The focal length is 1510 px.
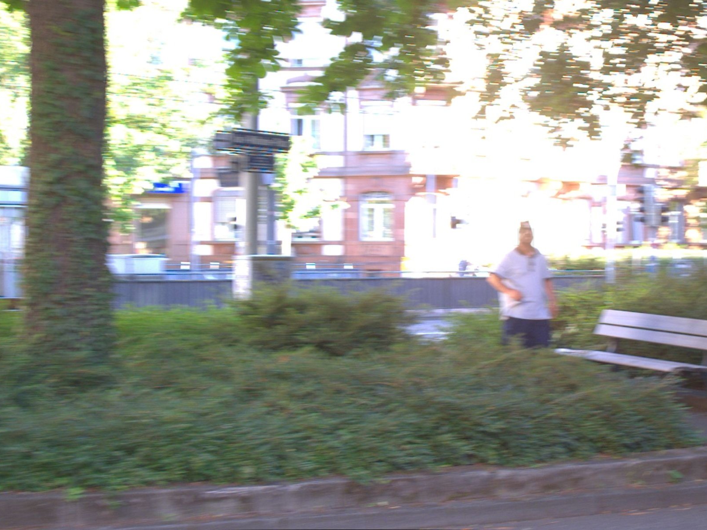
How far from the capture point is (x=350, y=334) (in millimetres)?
12945

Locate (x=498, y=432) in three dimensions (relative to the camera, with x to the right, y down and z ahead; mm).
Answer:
(885, 1017, 9267)

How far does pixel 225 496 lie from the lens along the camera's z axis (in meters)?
8.35

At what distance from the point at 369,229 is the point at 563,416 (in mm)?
54038

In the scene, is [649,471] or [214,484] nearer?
[214,484]

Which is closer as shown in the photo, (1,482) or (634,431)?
(1,482)

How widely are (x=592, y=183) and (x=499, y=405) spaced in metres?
58.7

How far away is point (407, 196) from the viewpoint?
205ft

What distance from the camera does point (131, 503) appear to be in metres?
8.09

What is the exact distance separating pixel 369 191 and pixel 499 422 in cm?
5424

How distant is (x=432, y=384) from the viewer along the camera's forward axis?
1005 centimetres

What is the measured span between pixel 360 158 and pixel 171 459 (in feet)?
182

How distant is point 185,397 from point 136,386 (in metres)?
0.36

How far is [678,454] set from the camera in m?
9.74

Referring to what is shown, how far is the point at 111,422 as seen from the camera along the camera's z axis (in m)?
8.89

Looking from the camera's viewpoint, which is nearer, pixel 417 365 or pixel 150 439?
pixel 150 439

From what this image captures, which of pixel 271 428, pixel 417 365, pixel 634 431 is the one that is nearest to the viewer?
pixel 271 428

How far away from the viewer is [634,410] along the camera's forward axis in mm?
9914

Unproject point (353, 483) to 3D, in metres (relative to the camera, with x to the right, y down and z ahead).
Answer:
(0.00, 1.24, 8.64)

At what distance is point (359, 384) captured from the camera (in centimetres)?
997

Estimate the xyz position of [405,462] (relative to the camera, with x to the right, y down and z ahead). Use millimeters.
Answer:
(307, 1156, 8923)

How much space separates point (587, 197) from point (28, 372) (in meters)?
59.5

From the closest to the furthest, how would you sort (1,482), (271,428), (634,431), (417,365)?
1. (1,482)
2. (271,428)
3. (634,431)
4. (417,365)
